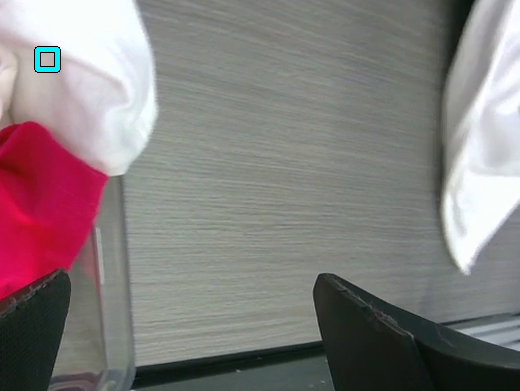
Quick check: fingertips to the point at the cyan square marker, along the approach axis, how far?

About 8.7 centimetres.

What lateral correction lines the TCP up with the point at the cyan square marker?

Left 6.3 centimetres.

